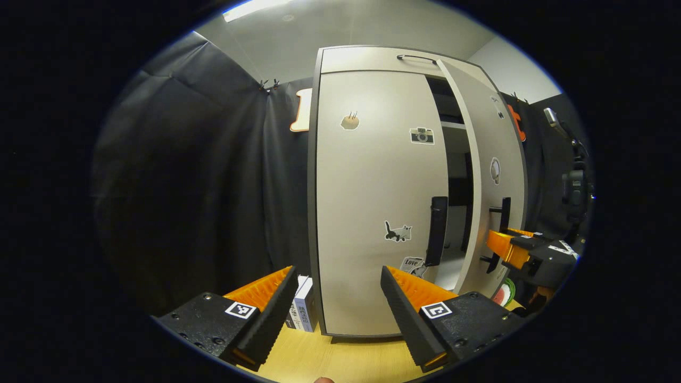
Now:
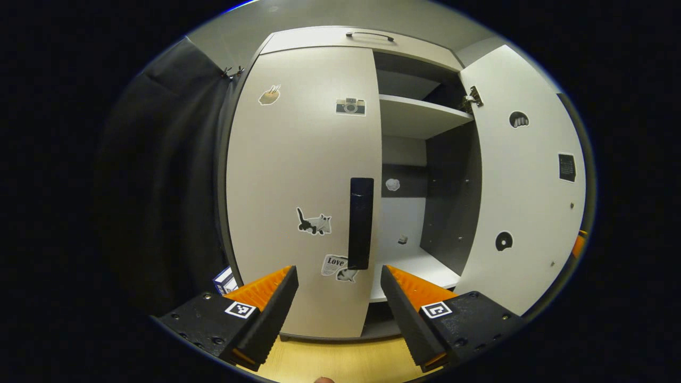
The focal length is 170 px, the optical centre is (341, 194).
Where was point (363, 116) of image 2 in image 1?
[433, 144]
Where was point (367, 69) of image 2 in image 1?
[426, 97]
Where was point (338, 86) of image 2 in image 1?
[407, 115]
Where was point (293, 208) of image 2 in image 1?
[382, 221]
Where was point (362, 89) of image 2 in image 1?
[427, 118]
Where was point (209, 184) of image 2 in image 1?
[260, 197]
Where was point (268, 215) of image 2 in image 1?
[359, 227]
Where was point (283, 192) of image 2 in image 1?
[373, 208]
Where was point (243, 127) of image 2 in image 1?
[328, 150]
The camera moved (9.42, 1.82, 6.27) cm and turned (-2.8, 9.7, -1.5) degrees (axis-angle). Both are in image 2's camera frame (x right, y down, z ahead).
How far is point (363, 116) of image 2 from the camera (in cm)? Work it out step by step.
Match in image 1: (433, 144)
Lens distortion: too large to triangulate
Estimated depth ≈ 23.7 cm
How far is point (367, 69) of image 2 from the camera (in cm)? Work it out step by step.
Match in image 1: (426, 97)
Lens distortion: too large to triangulate
Estimated depth ≈ 22.7 cm
